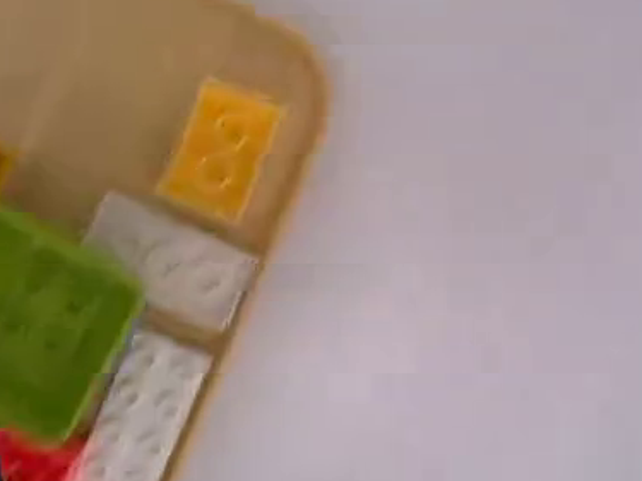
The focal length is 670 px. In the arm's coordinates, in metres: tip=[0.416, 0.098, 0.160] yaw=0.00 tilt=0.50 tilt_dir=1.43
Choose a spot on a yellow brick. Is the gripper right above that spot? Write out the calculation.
Yellow brick: at (219, 149)
Going straight down, the gripper lands at: (292, 314)
Offset right in the picture ~ -0.028 m
Offset up in the picture ~ 0.066 m
Picture right, in the arm's axes = (cos(yaw), sin(yaw)) = (cos(0.00), sin(0.00)) = (1.000, 0.000)
Picture up, in the arm's axes = (-sin(yaw), cos(yaw)) = (0.000, 1.000)
Move = offset right * picture right + offset up * picture up = -0.028 * (1.000, 0.000) + 0.066 * (0.000, 1.000) = (-0.028, 0.066) m
New position = tip + move = (0.416, 0.098) + (-0.028, 0.066) = (0.388, 0.164) m
Distance to move = sqrt((-0.028)**2 + 0.066**2) = 0.072 m
Lined up (within 0.02 m)? 0.072 >= 0.02, so no
